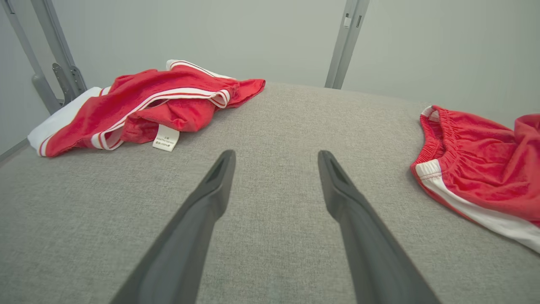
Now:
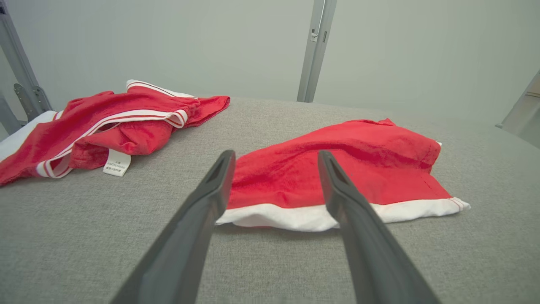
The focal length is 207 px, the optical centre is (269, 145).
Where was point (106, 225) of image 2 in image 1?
[161, 196]
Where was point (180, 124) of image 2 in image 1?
[223, 104]
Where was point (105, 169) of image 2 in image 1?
[155, 144]
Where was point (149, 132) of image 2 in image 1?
[195, 110]
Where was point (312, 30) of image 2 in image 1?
[346, 14]
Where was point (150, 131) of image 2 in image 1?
[196, 109]
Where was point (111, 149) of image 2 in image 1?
[161, 125]
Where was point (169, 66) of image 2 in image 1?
[198, 49]
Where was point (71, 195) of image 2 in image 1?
[125, 166]
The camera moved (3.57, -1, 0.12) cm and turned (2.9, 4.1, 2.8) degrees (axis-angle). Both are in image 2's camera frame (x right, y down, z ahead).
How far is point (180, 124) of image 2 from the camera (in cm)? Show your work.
Same point in image 1: (223, 104)
Lens distortion: small
Without the rotation = (223, 104) rotated by (-2.9, -4.1, -2.8) degrees = (206, 117)
Parallax in x = 206 - 180 = 26 px
Pixels from centre = 206 - 269 = -63 px
Depth = (focal length × move right - pixels from centre × move ahead) / parallax = (207 × 3.57 - (-63) × 0.12) / 26 = (738.99 - (-7.56)) / 26 = 746.55 / 26 = 28.7 cm
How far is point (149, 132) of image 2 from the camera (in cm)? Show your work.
Same point in image 1: (195, 110)
Lens distortion: small
Without the rotation = (195, 110) rotated by (-2.9, -4.1, -2.8) degrees = (177, 124)
Parallax in x = 177 - 149 = 28 px
Pixels from centre = 177 - 269 = -92 px
Depth = (focal length × move right - pixels from centre × move ahead) / parallax = (207 × 3.57 - (-92) × 0.12) / 28 = (738.99 - (-11.04)) / 28 = 750.03 / 28 = 26.8 cm
